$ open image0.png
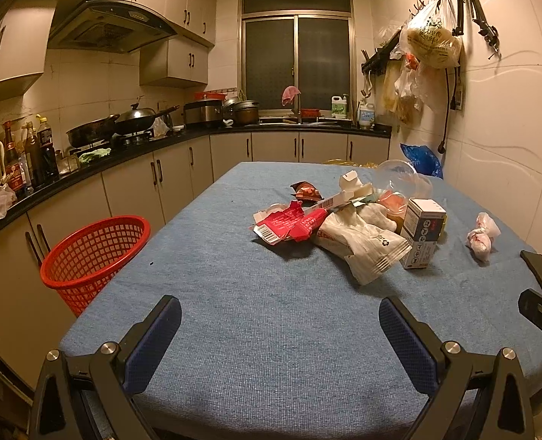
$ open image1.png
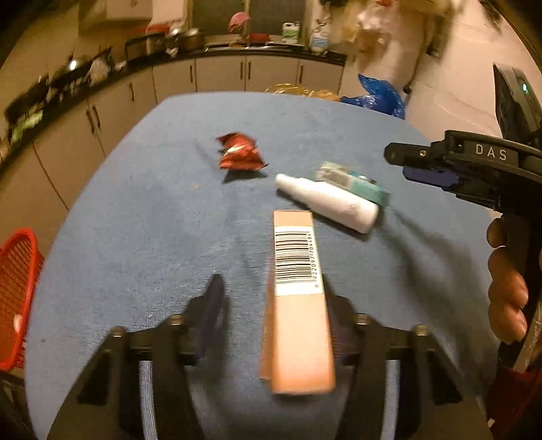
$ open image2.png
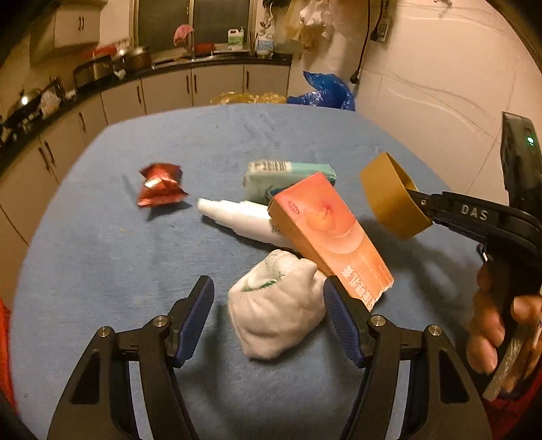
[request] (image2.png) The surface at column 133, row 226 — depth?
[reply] About 17.5 cm
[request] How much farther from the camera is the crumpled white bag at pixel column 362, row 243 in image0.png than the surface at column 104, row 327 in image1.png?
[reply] 10.2 cm
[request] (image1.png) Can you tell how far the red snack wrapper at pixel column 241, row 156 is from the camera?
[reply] About 20.4 cm
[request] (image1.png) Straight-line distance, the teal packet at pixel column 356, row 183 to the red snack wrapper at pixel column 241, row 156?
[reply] About 11.6 cm
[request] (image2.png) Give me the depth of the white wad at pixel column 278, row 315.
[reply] About 9.8 cm
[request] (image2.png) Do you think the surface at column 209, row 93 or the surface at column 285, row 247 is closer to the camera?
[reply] The surface at column 285, row 247
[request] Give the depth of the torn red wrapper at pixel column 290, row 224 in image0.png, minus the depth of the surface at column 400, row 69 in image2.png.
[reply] -12.4 cm
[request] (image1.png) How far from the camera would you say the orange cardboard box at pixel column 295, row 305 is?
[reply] About 8.8 cm
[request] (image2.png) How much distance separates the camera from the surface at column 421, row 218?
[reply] About 12.8 cm
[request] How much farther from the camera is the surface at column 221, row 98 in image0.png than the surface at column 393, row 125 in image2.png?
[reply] 143.7 cm
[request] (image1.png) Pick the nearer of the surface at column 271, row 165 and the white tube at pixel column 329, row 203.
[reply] The white tube at pixel column 329, row 203
